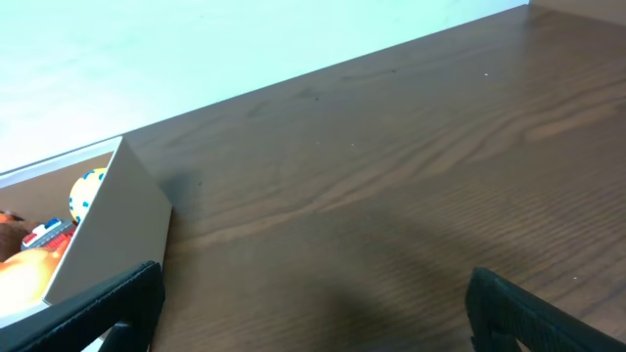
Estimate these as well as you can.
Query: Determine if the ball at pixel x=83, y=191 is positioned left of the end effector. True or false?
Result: True.
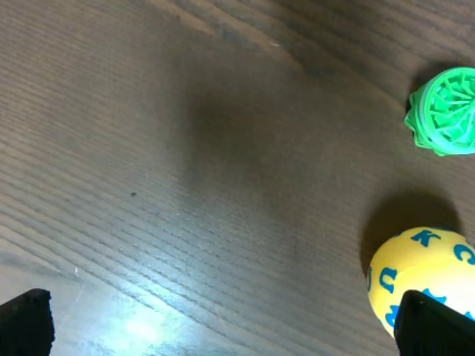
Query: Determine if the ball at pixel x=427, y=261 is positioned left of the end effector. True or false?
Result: False.
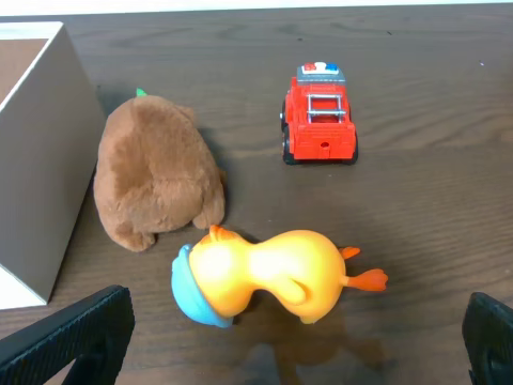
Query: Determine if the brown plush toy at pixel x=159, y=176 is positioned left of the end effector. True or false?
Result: True.
